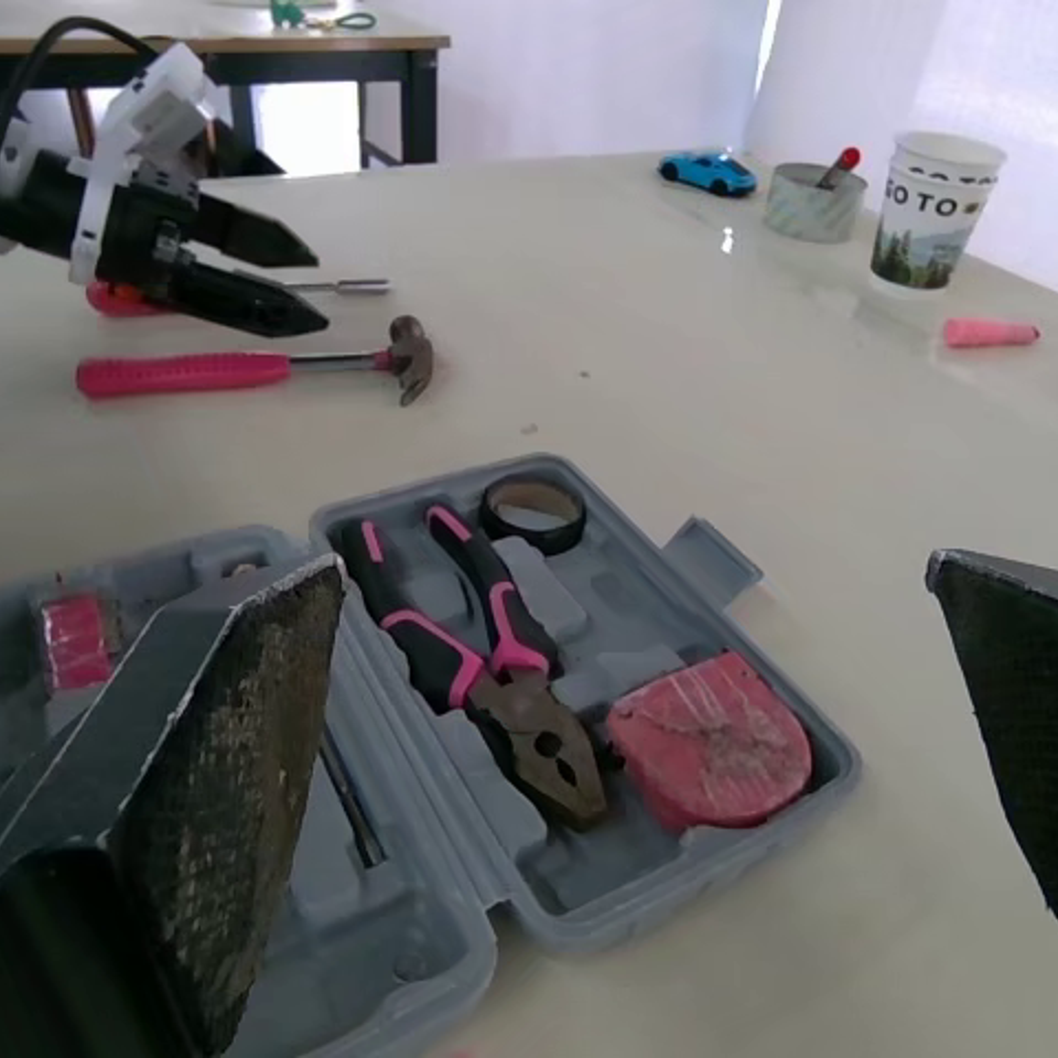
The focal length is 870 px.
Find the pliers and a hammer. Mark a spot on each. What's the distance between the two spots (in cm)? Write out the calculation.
Pliers: pixel (543, 748), depth ≈ 26.3 cm
Hammer: pixel (111, 375), depth ≈ 42.2 cm
Gap in the image plane ≈ 25.8 cm
Depth gap = 42.2 - 26.3 = 15.9 cm
Total distance = √(gap in the image plane² + depth gap²) = √(25.8² + 15.9²) = 30.3 cm
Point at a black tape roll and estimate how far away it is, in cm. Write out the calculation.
Location: (523, 490)
Opposite edges: (482, 497), (586, 528)
Size in pixels = √((586 - 482)² + (528 - 497)²) = 109 px
True size ≈ 4.5 cm
Distance = focal length × true size / size in pixels = 870 × 4.5 / 109 = 35.9 cm
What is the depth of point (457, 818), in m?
0.236
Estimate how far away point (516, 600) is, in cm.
30.5
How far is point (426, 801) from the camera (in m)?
0.239
